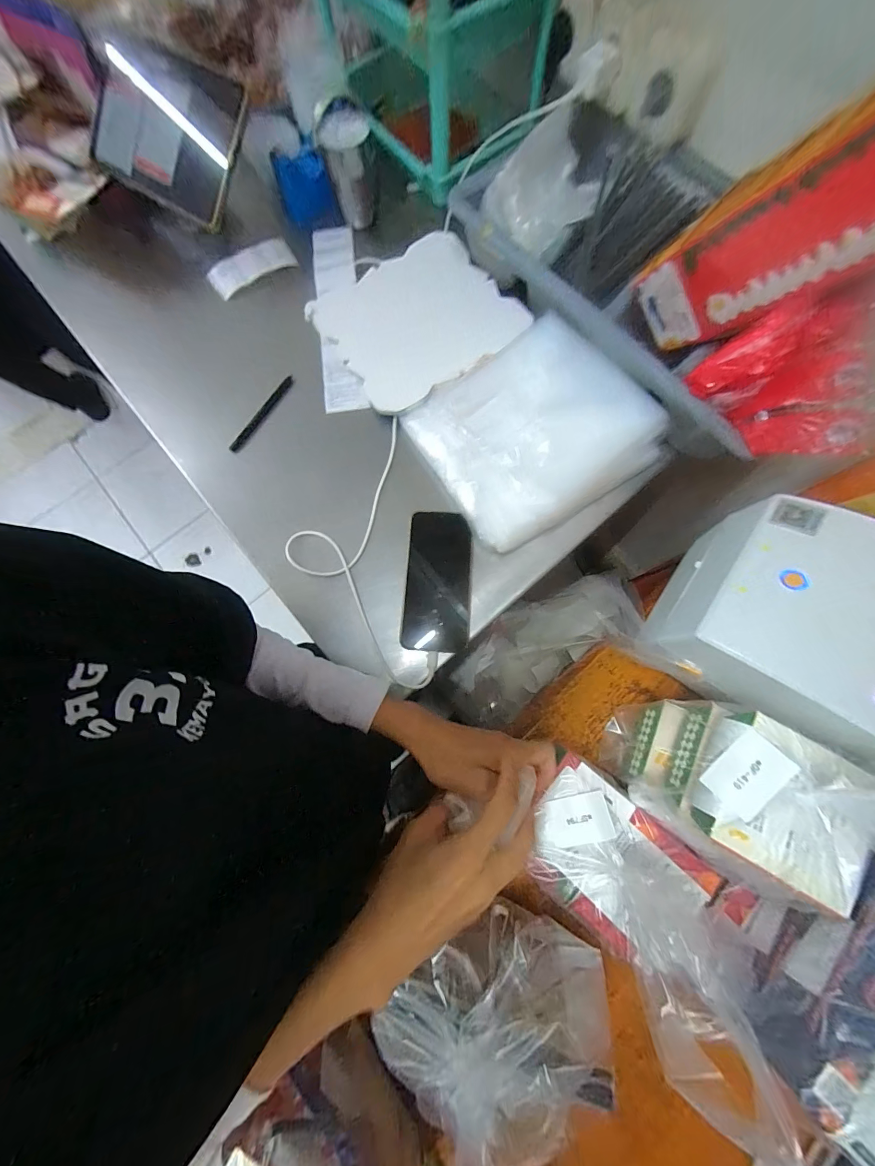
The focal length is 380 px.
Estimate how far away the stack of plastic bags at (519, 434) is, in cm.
48.4
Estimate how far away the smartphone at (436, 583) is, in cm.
46.6
